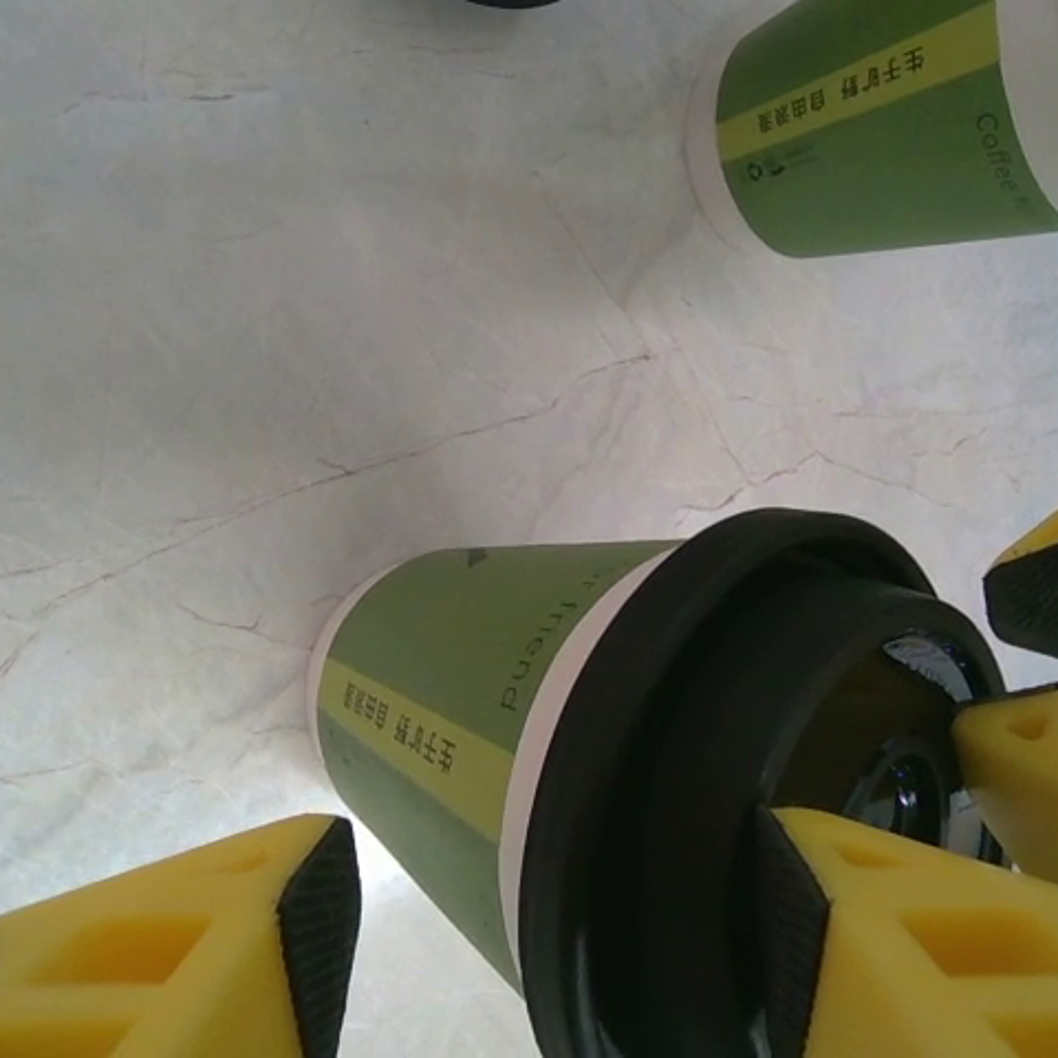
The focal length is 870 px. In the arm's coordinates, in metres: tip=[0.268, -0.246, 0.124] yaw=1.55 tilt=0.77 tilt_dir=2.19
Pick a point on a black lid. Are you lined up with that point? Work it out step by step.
Black lid: pixel (730, 752)
Where the gripper would land if it went straight down: (548, 859)
Offset right in the picture ≈ 0.015 m
Offset up in the picture ≈ 0.011 m
Picture right, in the arm's axes = (cos(yaw), sin(yaw)) = (cos(1.55), sin(1.55)) = (0.021, 1.000)
Picture up, in the arm's axes = (-sin(yaw), cos(yaw)) = (-1.000, 0.021)
Move = offset right × picture right + offset up × picture up = 0.015 × (0.021, 1.000) + 0.011 × (-1.000, 0.021) = (-0.011, 0.015) m
New position = tip + move = (0.268, -0.246) + (-0.011, 0.015) = (0.257, -0.231) m
Distance to move = √((-0.011)² + 0.015²) = 0.019 m
Lined up (within 0.02 m)? 0.019 < 0.02, so yes
